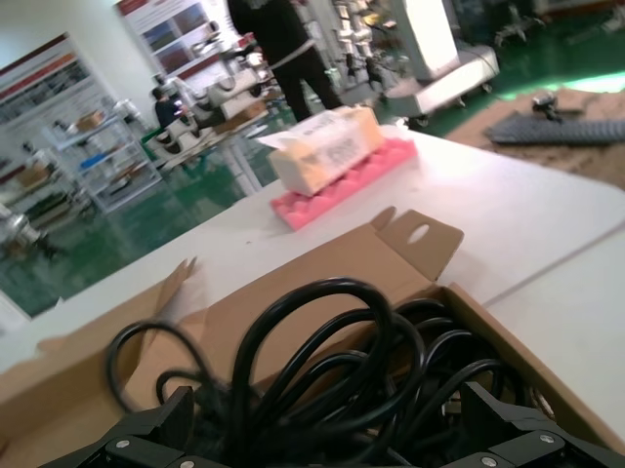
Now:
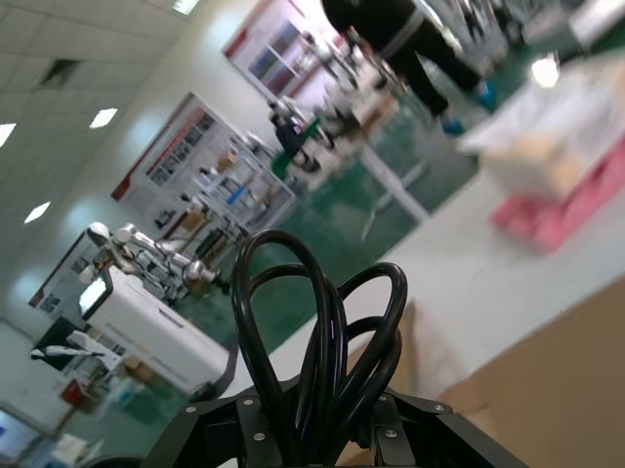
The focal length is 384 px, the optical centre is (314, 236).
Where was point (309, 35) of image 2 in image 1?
[216, 26]
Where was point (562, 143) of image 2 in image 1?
[316, 153]
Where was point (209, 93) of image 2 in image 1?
[90, 42]
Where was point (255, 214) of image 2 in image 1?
[111, 186]
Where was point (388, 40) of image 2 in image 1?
[281, 57]
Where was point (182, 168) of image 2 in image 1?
[33, 113]
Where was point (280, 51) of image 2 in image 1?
[184, 30]
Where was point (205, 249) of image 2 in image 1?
[40, 211]
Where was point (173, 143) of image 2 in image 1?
[27, 81]
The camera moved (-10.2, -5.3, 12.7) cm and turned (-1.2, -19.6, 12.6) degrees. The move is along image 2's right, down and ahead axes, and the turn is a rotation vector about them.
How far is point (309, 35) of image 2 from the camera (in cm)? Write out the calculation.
In image 1: (216, 26)
Lens distortion: small
Without the rotation = (216, 26) rotated by (1.2, 19.6, -12.6) degrees = (306, 37)
Parallax in x = 306 − 309 = -3 px, too small to triangulate
Estimated depth ≈ 609.9 cm
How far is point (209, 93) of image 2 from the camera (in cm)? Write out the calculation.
In image 1: (90, 42)
Lens distortion: small
Without the rotation = (90, 42) rotated by (1.2, 19.6, -12.6) degrees = (208, 93)
Parallax in x = 208 − 209 = -1 px, too small to triangulate
Estimated depth ≈ 640.9 cm
